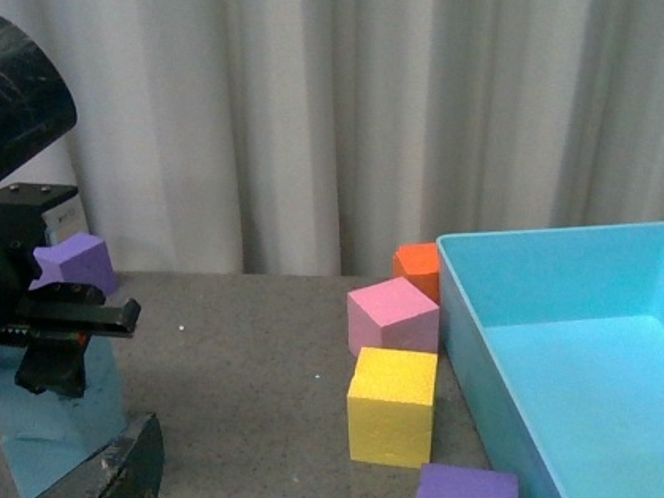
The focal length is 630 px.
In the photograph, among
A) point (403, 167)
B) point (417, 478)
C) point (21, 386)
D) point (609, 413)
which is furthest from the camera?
point (403, 167)

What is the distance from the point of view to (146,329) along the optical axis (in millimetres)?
627

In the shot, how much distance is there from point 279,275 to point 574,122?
0.36 meters

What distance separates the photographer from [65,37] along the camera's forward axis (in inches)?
25.32

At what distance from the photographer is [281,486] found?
44.0cm

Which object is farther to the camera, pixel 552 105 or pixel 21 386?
pixel 552 105

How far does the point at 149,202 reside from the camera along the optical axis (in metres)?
0.70

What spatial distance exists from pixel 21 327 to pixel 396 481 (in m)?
0.27

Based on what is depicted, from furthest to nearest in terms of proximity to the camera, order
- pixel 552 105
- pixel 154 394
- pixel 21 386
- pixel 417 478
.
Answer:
pixel 552 105 > pixel 154 394 > pixel 417 478 > pixel 21 386

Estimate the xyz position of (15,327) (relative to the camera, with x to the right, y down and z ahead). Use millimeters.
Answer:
(-172, 43, 346)

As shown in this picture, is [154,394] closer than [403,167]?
Yes

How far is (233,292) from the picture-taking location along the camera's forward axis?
68.7cm

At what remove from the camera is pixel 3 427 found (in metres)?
0.40

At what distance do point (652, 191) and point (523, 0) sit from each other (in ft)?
0.78

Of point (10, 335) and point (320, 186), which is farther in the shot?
point (320, 186)

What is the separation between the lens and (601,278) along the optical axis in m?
0.60

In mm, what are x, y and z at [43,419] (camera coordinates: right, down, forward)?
(-177, 105, 388)

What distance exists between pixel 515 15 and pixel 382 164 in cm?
19.9

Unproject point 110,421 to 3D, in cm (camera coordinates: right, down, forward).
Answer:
(-15.6, 12.2, 44.4)

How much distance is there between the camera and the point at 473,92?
67.6 cm

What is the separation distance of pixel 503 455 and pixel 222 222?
1.353ft

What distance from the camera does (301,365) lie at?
0.57 m

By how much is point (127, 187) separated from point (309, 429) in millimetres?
364
